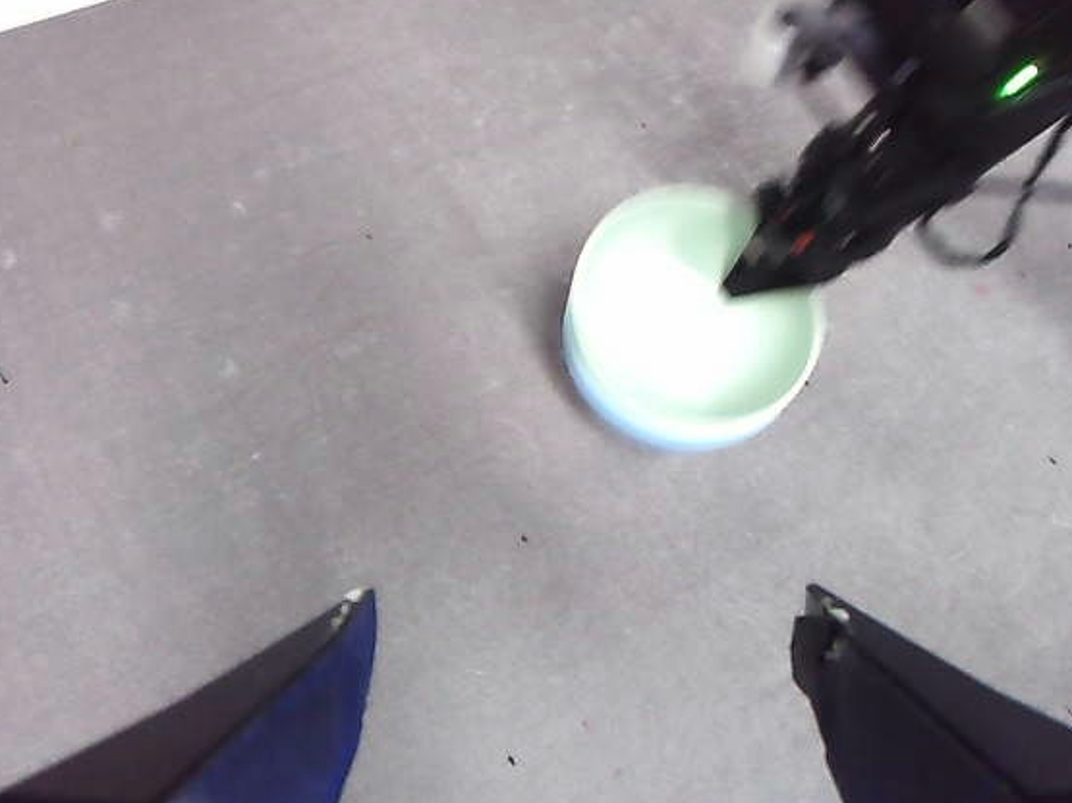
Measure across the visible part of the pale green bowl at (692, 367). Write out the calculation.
Physical span ≈ 14.8 cm
Edge pixels: (607, 217), (761, 429)
Span in the image = √((761 - 607)² + (429 - 217)²) = 262 px
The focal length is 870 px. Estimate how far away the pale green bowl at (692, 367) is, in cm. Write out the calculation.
Distance from the camera = focal length × physical span / span in the image = 870 × 14.8 / 262 = 49.1 cm
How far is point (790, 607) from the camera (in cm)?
51.5
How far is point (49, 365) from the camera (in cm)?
53.6
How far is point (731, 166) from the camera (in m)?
0.67
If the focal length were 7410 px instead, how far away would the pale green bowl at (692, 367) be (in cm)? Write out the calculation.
Distance from the camera = focal length × physical span / span in the image = 7410 × 14.8 / 262 = 418.6 cm
